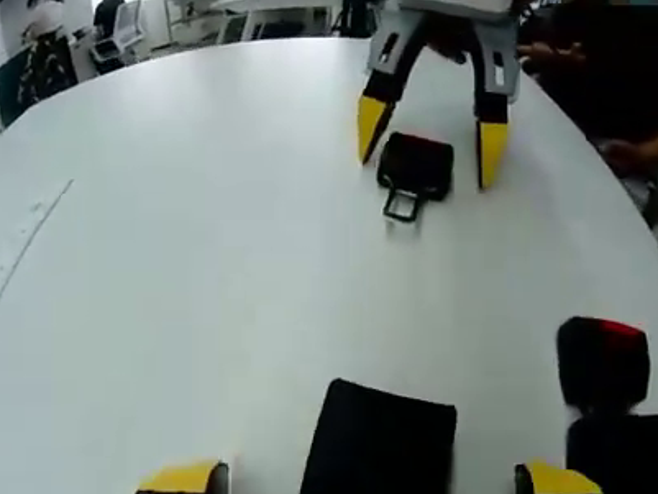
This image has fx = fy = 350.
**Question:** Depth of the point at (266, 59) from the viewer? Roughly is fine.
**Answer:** 48cm

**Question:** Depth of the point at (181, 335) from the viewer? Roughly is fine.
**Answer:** 17cm

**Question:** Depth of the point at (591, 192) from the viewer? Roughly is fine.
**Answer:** 25cm

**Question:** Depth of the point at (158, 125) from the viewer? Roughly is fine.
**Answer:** 35cm

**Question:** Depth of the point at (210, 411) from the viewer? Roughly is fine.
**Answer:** 14cm

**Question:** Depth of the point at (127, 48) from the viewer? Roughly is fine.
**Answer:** 315cm

